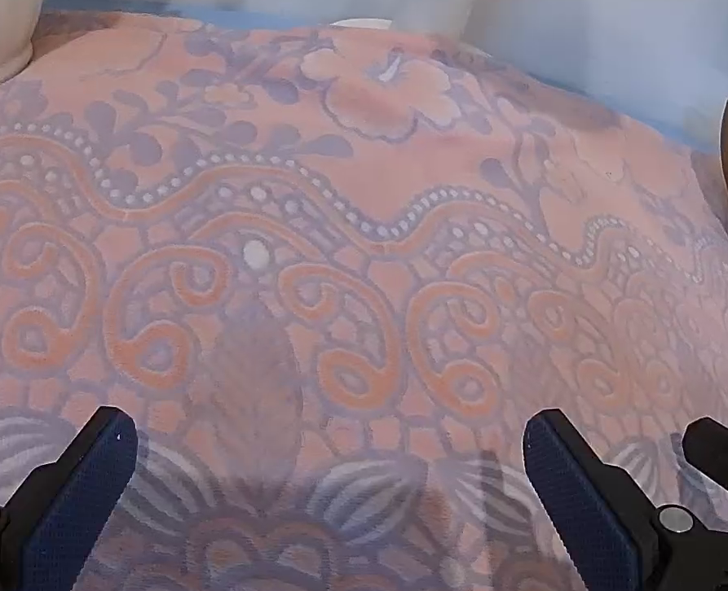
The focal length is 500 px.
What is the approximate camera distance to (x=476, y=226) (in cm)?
21.5

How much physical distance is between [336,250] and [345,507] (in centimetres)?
9.3

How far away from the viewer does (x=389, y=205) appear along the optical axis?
207 mm

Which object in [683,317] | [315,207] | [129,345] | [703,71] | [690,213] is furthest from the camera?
[703,71]

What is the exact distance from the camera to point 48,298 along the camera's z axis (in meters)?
0.13

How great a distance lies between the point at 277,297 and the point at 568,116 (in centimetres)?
24.8

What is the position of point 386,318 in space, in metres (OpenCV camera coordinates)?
(0.008, 0.008, 0.168)

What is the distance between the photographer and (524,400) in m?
0.16

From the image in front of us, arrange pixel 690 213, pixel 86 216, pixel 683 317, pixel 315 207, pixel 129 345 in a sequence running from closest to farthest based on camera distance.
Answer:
1. pixel 129 345
2. pixel 86 216
3. pixel 315 207
4. pixel 683 317
5. pixel 690 213

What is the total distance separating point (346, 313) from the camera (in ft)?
0.54

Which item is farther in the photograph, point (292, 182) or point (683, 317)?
point (683, 317)

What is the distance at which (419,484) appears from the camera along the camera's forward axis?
13.3 cm

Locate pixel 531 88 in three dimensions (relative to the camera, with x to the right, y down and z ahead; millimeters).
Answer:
(114, -136, 302)

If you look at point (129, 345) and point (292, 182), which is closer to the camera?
point (129, 345)

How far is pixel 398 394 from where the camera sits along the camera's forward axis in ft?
0.49

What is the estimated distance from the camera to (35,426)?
0.11 meters

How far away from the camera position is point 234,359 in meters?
0.14

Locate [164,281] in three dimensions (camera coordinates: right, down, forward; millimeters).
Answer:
(-64, -4, 152)

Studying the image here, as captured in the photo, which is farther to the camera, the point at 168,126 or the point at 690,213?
the point at 690,213

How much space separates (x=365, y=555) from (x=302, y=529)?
0.058ft

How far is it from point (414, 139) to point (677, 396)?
17.2 cm

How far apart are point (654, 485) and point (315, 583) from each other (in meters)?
0.12

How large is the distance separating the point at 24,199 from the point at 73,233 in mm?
29
